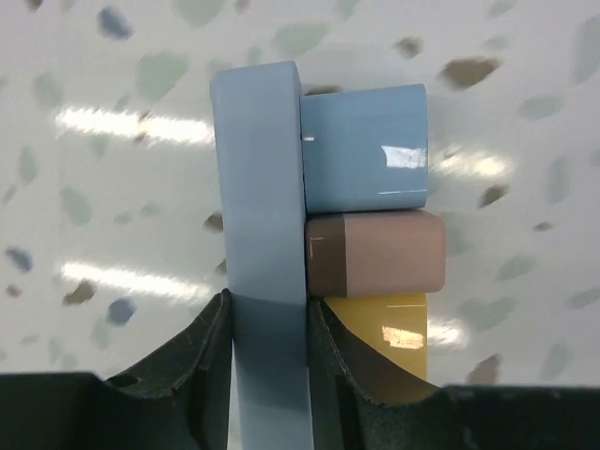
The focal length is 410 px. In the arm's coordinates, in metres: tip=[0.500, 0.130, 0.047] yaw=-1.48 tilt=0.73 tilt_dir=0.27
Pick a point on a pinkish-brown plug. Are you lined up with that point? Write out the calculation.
Pinkish-brown plug: at (381, 253)
Going straight down, the gripper lands at: (283, 285)
Error right in the picture ≈ 0.037 m
Error up in the picture ≈ 0.021 m
Picture right, in the arm's axes = (cos(yaw), sin(yaw)) = (cos(-1.48), sin(-1.48)) = (0.091, -0.996)
Picture up, in the arm's axes = (-sin(yaw), cos(yaw)) = (0.996, 0.091)
Move = error right × picture right + error up × picture up = 0.037 × (0.091, -0.996) + 0.021 × (0.996, 0.091) = (0.024, -0.035) m
Target = tip + move = (0.500, 0.130) + (0.024, -0.035) = (0.524, 0.095) m
Length of the move = √(0.024² + (-0.035)²) = 0.042 m
Lined up (within 0.02 m)? 0.042 ≥ 0.02, so no
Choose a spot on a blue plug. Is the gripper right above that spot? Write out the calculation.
Blue plug: at (366, 145)
Going straight down, the gripper lands at: (283, 285)
Error right in the picture ≈ 0.031 m
Error up in the picture ≈ 0.055 m
Picture right, in the arm's axes = (cos(yaw), sin(yaw)) = (cos(-1.48), sin(-1.48)) = (0.091, -0.996)
Picture up, in the arm's axes = (-sin(yaw), cos(yaw)) = (0.996, 0.091)
Move = error right × picture right + error up × picture up = 0.031 × (0.091, -0.996) + 0.055 × (0.996, 0.091) = (0.058, -0.026) m
Target = tip + move = (0.500, 0.130) + (0.058, -0.026) = (0.558, 0.104) m
Length of the move = √(0.058² + (-0.026)²) = 0.064 m
Lined up (within 0.02 m)? 0.064 ≥ 0.02, so no
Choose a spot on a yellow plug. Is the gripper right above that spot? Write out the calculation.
Yellow plug: at (376, 333)
Going straight down, the gripper lands at: (283, 285)
Error right in the picture ≈ 0.037 m
Error up in the picture ≈ -0.008 m
Picture right, in the arm's axes = (cos(yaw), sin(yaw)) = (cos(-1.48), sin(-1.48)) = (0.091, -0.996)
Picture up, in the arm's axes = (-sin(yaw), cos(yaw)) = (0.996, 0.091)
Move = error right × picture right + error up × picture up = 0.037 × (0.091, -0.996) + (-0.008) × (0.996, 0.091) = (-0.005, -0.038) m
Target = tip + move = (0.500, 0.130) + (-0.005, -0.038) = (0.495, 0.092) m
Length of the move = √((-0.005)² + (-0.038)²) = 0.038 m
Lined up (within 0.02 m)? 0.038 ≥ 0.02, so no
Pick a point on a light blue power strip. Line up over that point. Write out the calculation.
Light blue power strip: at (256, 188)
Going straight down, the gripper lands at: (283, 285)
Error right in the picture ≈ -0.002 m
Error up in the picture ≈ 0.041 m
Picture right, in the arm's axes = (cos(yaw), sin(yaw)) = (cos(-1.48), sin(-1.48)) = (0.091, -0.996)
Picture up, in the arm's axes = (-sin(yaw), cos(yaw)) = (0.996, 0.091)
Move = error right × picture right + error up × picture up = -0.002 × (0.091, -0.996) + 0.041 × (0.996, 0.091) = (0.041, 0.006) m
Target = tip + move = (0.500, 0.130) + (0.041, 0.006) = (0.541, 0.136) m
Length of the move = √(0.041² + 0.006²) = 0.041 m
Lined up before moving (within 0.02 m)? 0.041 ≥ 0.02, so no
